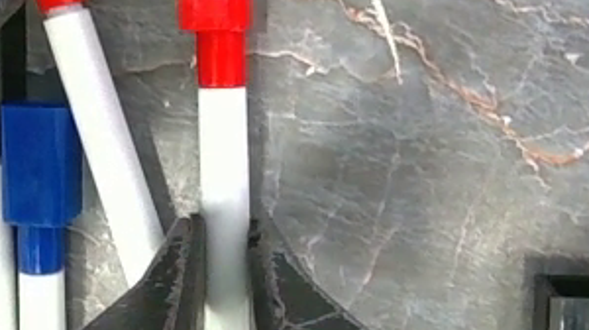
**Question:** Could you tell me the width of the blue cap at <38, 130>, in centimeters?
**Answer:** A gripper closing on the blue cap at <38, 130> needs an opening of about 1.5 cm.

